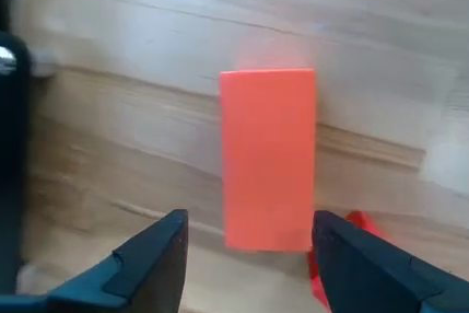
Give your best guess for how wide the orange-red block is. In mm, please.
28
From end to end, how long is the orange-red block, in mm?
57
